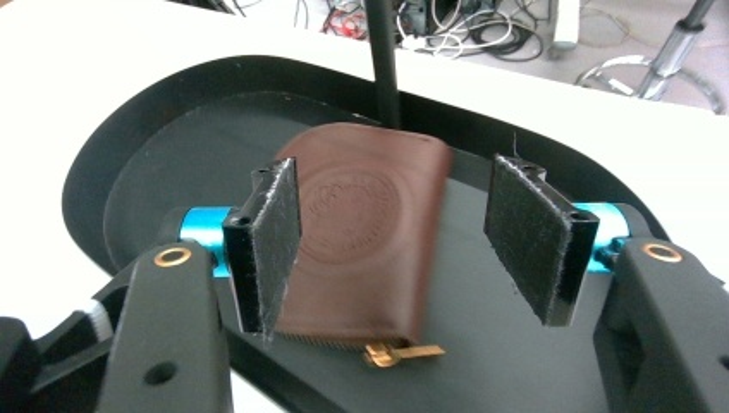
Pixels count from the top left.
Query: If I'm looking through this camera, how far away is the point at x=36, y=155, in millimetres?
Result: 248mm or so.
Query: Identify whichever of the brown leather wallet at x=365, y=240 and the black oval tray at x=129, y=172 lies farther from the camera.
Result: The black oval tray lies farther out.
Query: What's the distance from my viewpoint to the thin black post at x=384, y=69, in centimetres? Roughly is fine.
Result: Somewhere near 17cm.
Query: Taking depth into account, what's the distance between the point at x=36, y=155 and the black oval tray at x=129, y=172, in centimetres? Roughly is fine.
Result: It's about 8cm.
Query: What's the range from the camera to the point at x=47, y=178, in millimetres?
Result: It's 234mm away.
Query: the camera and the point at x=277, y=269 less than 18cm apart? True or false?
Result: true
